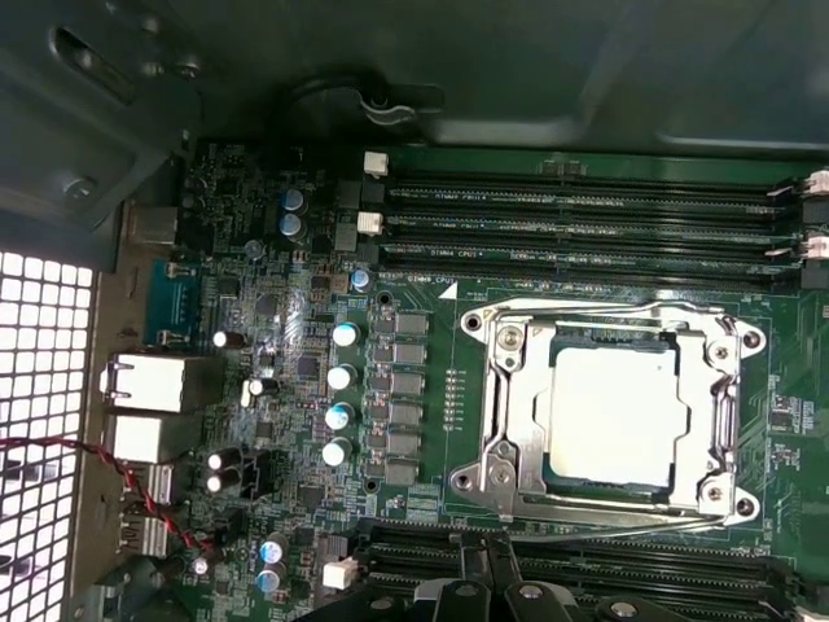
[request] Looking at the picture, what's the actual width of the cpu at (612, 412)? [centimetres] Roughly is fine. Use a full sentence.
[reply] A grasp on the cpu at (612, 412) requires a jaw opening of about 4cm.
[request] What's the depth of the green board at (428, 390) in this frame? [centimetres] Roughly is fine. Use a full sentence.
[reply] The green board at (428, 390) has a depth from the camera of 18cm.
[request] How far off is the cover at (504, 401) from whoever took this picture? [centimetres] Roughly is fine. Use a full sentence.
[reply] The cover at (504, 401) has a depth from the camera of 17cm.
